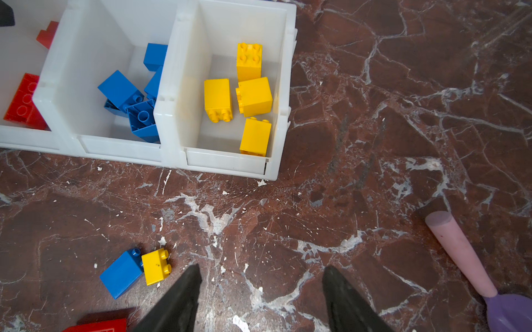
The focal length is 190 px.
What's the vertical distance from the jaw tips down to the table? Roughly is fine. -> 15 cm.
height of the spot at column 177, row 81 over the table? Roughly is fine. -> 8 cm.
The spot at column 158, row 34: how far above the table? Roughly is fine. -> 3 cm.
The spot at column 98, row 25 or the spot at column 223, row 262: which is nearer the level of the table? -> The spot at column 223, row 262.
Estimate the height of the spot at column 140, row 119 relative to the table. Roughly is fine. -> 4 cm.
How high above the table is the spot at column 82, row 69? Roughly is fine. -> 6 cm.
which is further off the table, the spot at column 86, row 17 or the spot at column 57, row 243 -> The spot at column 86, row 17.
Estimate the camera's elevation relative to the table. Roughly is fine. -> 25 cm.
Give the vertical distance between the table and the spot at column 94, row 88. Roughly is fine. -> 4 cm.
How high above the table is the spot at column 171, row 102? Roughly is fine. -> 8 cm.
